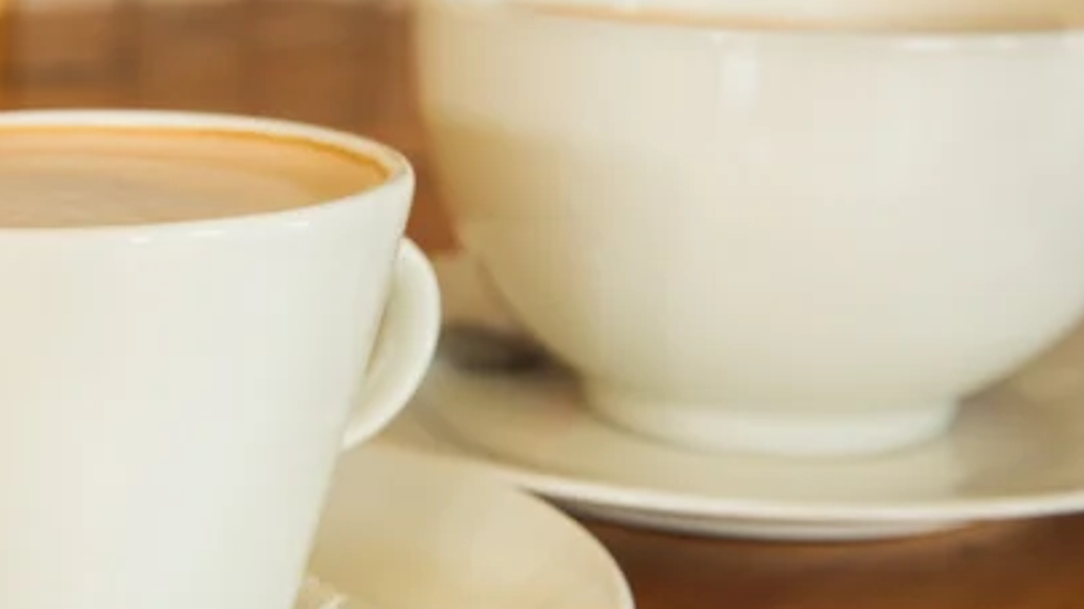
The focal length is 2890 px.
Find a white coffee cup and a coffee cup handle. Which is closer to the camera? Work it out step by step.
White coffee cup: at (76, 417), depth: about 33.6 cm
Coffee cup handle: at (398, 347), depth: about 38.7 cm
Depths: 33.6 < 38.7
Closer to the camera: white coffee cup
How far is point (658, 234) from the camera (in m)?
0.436
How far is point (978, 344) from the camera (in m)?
0.445
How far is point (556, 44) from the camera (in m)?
0.432
